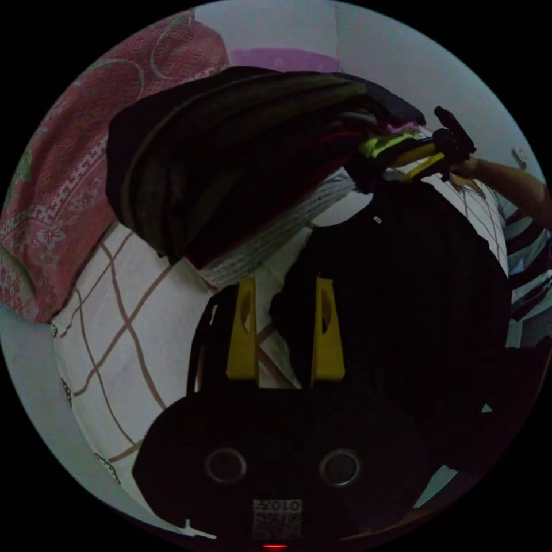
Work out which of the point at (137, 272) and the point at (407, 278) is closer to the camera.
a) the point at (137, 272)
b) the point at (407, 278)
b)
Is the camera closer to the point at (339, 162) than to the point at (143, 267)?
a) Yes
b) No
a)
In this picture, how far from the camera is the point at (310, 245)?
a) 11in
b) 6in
a)
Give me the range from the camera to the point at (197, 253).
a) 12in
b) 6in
b)
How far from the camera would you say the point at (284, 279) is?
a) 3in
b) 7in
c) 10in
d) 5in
c)
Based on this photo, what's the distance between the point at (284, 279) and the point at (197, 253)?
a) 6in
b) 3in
a)
